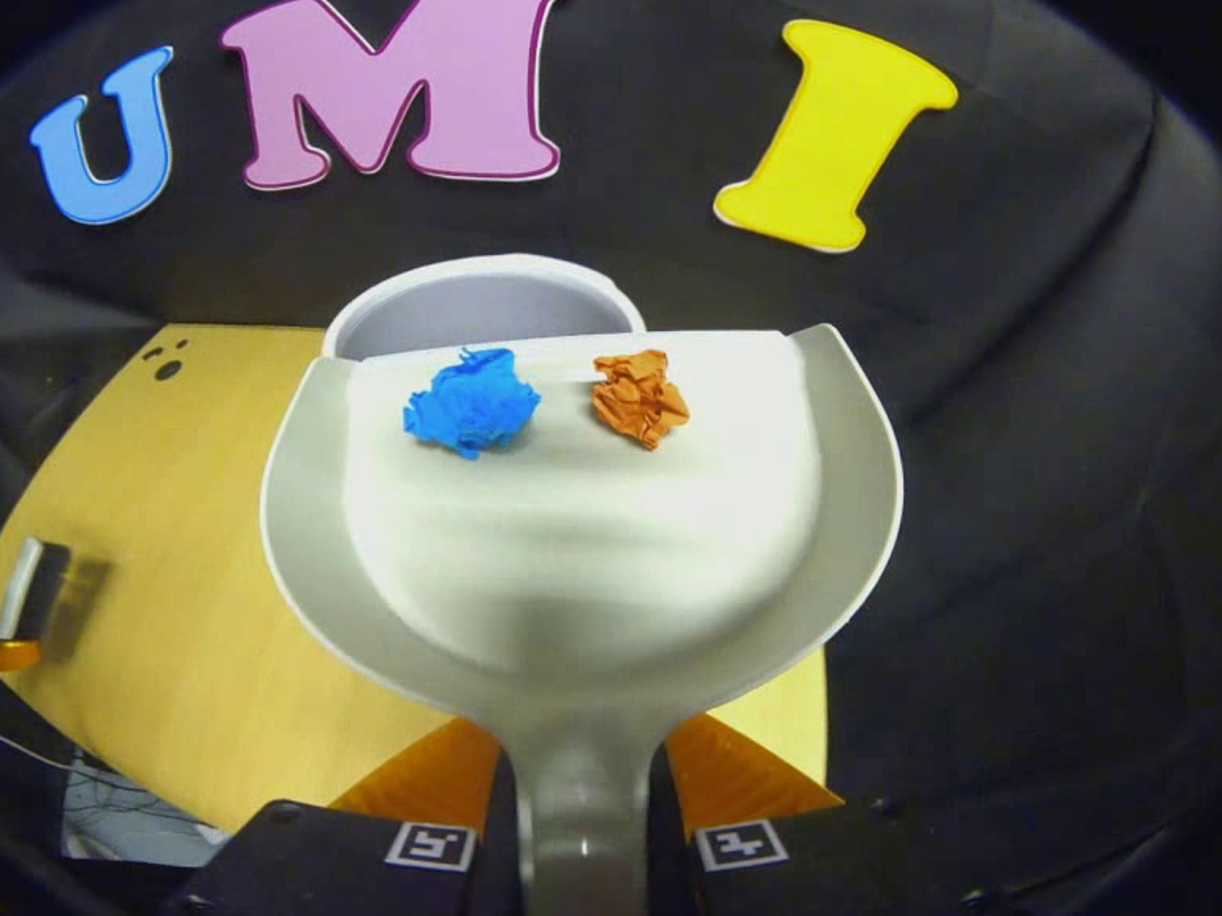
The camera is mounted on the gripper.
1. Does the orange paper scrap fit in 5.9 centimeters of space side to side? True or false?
true
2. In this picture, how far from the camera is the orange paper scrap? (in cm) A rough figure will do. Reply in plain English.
The depth is 17 centimeters.
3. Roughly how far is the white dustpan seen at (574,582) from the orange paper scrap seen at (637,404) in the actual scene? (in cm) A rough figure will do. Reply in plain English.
They're about 7 centimeters apart.
